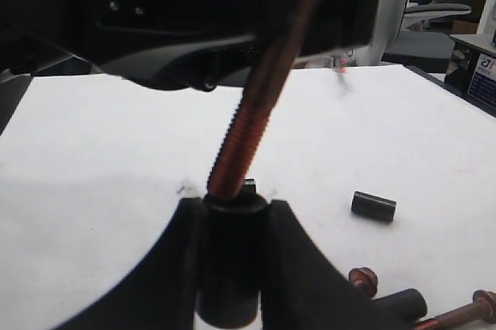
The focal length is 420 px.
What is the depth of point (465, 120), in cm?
53.6
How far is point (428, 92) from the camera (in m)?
0.62
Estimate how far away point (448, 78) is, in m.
0.74
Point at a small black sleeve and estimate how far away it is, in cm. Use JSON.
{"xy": [374, 206], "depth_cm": 34.2}
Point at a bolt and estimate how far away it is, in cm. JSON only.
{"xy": [462, 312], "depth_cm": 25.5}
